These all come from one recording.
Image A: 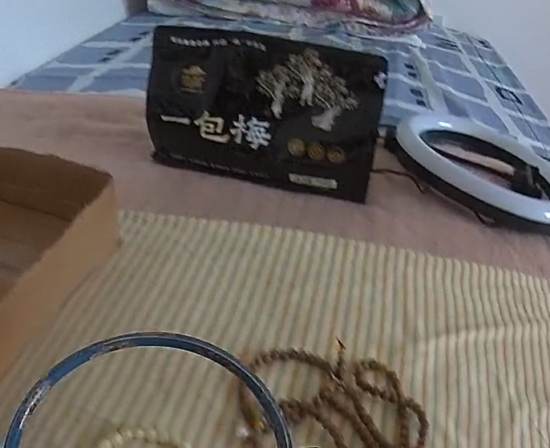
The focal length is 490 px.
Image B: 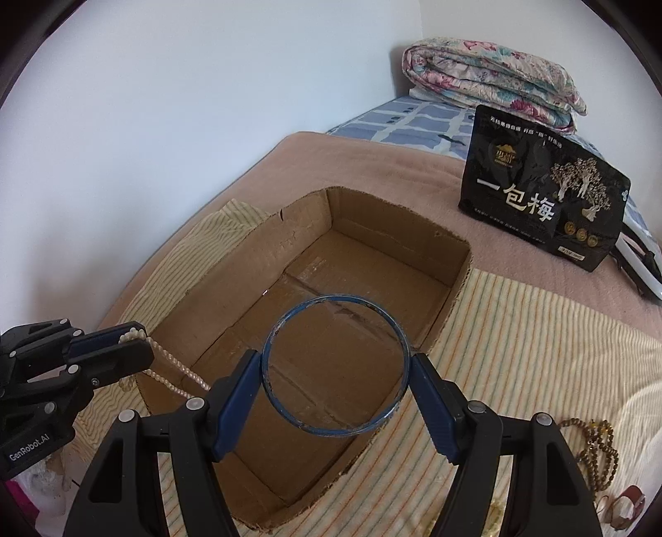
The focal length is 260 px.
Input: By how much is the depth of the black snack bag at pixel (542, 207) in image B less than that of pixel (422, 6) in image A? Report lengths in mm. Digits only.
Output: 859
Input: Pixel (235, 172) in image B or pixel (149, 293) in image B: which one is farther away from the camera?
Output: pixel (235, 172) in image B
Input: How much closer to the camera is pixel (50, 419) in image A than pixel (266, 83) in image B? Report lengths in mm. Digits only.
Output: 112
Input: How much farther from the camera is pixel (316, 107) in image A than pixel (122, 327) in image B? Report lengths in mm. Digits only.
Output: 368
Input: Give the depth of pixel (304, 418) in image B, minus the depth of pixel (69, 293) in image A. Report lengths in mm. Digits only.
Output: -170
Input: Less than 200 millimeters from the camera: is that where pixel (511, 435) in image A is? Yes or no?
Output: No
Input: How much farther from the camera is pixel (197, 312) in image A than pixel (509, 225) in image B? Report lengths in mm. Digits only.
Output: 90
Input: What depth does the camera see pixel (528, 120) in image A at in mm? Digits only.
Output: 885
